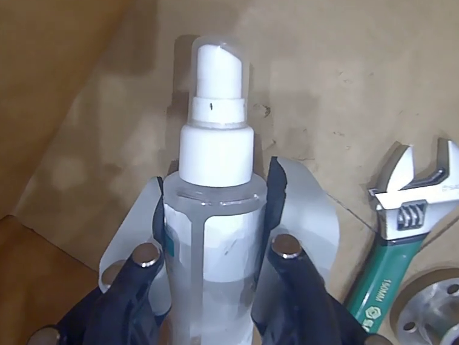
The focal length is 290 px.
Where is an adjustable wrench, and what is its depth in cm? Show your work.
Location: (400, 238)
Opposite edges: (353, 284), (452, 141)
Size in pixels = √((452 - 353)² + (284 - 141)²) = 174 px
True size ≈ 8.2 cm
Distance = focal length × true size / size in pixels = 290 × 8.2 / 174 = 13.7 cm
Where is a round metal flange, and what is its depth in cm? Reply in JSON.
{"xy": [449, 324], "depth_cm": 13.2}
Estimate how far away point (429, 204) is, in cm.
12.6
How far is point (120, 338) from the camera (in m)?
0.065
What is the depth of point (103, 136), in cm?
13.2
